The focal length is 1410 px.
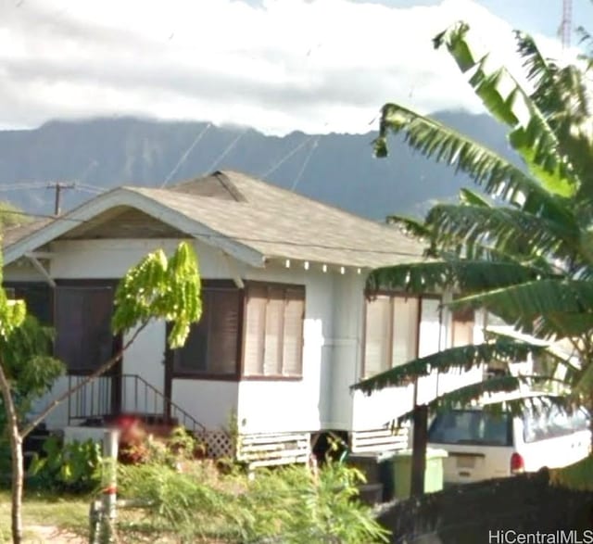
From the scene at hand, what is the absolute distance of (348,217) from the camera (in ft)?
88.7

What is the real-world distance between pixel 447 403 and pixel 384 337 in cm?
832

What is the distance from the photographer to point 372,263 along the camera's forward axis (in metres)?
22.6

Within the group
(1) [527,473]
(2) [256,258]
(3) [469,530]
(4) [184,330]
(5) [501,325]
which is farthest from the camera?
(5) [501,325]

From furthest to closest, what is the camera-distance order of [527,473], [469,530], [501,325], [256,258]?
[501,325] → [256,258] → [527,473] → [469,530]

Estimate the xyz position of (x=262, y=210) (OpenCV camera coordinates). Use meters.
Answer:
(-0.57, -1.03, 23.70)

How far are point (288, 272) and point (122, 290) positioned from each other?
10.6m

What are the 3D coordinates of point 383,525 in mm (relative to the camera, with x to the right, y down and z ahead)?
(771, 2252, 12586)

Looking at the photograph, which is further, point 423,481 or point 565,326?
point 423,481

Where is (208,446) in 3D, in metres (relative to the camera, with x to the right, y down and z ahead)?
(-1.27, 2.50, 20.31)

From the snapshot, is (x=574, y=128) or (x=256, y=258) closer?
(x=574, y=128)

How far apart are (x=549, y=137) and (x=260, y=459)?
740 centimetres

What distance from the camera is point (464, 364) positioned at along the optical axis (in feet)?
50.1

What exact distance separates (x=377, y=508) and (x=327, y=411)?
9.70 m

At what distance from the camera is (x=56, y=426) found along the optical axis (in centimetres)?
2136

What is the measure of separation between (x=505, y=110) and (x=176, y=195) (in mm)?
7920

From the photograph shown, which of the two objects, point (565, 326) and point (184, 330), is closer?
point (184, 330)

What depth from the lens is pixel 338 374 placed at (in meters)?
22.8

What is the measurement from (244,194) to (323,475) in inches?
590

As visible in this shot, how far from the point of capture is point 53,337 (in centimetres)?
2133

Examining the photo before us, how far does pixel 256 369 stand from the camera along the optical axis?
68.7 ft

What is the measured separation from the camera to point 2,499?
18000 mm

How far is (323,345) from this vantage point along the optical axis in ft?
74.2
